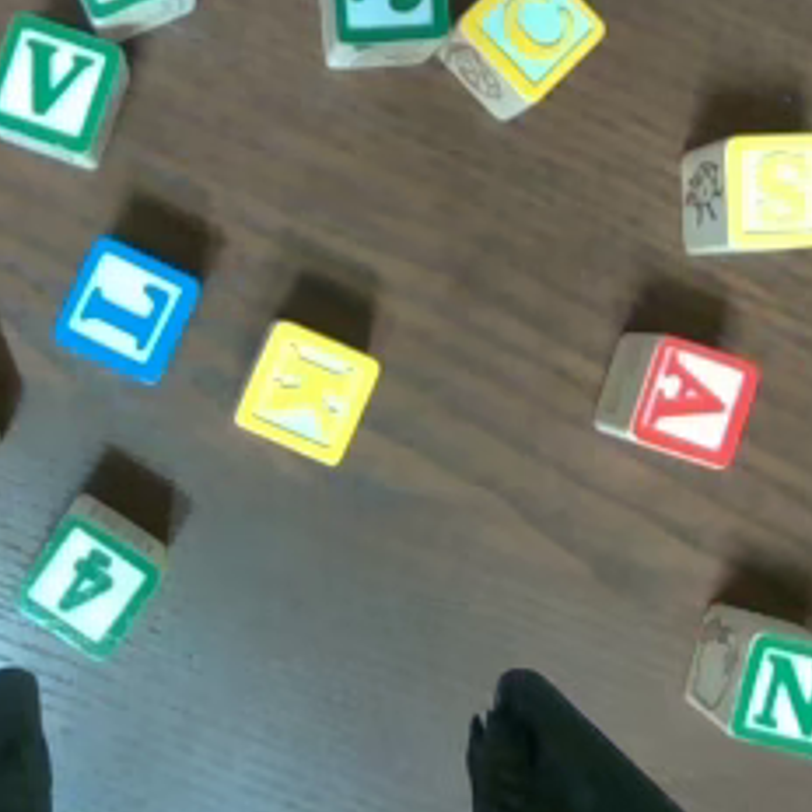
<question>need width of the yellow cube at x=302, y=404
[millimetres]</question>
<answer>about 30mm</answer>
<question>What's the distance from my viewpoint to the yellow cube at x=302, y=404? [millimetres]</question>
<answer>about 299mm</answer>
